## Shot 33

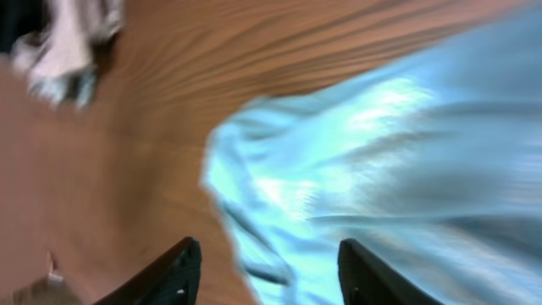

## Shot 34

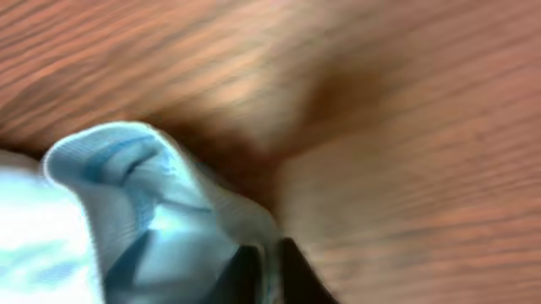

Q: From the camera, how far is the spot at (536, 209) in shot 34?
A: 12.2 cm
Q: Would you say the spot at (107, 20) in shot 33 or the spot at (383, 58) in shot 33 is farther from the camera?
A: the spot at (107, 20) in shot 33
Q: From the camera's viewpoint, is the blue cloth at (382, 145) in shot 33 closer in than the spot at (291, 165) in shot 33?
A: yes
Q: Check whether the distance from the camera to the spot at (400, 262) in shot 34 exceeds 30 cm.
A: no
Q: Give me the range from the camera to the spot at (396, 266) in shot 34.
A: 13.6 cm
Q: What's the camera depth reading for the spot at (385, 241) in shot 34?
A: 13.3 cm
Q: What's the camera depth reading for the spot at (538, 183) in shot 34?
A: 11.8 cm
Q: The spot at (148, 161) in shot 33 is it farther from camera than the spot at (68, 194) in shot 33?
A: no
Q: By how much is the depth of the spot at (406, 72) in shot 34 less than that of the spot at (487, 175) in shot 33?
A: 4.1 cm
